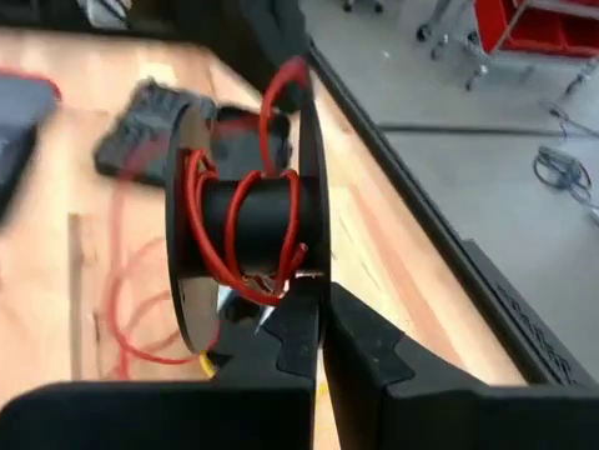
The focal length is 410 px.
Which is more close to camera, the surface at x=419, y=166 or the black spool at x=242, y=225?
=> the black spool at x=242, y=225
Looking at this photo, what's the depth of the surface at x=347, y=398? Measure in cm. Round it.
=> 8 centimeters
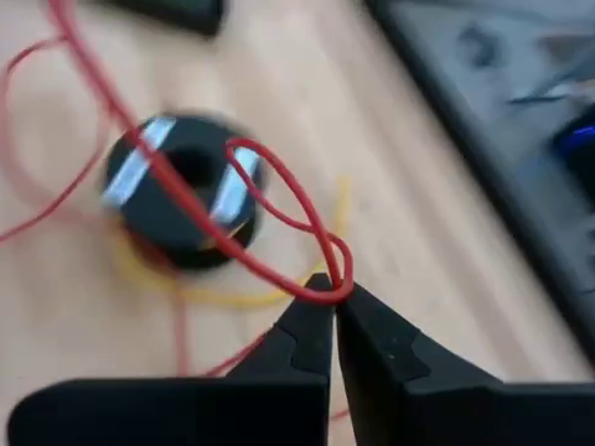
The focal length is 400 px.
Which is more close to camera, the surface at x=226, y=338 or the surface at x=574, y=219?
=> the surface at x=226, y=338
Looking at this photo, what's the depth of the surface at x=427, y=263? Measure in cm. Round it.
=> 27 centimeters
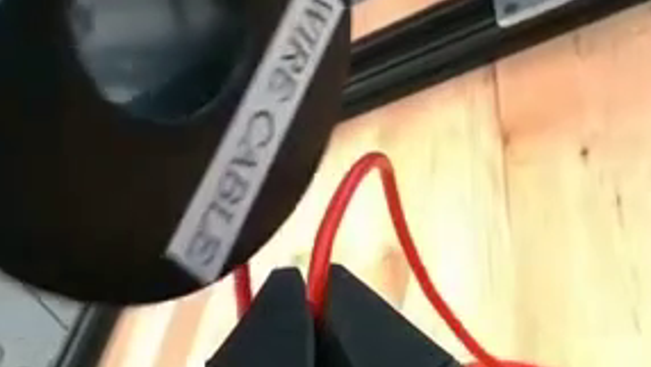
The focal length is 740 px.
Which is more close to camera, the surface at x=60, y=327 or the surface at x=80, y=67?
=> the surface at x=80, y=67
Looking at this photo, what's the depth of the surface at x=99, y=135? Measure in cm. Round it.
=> 7 centimeters
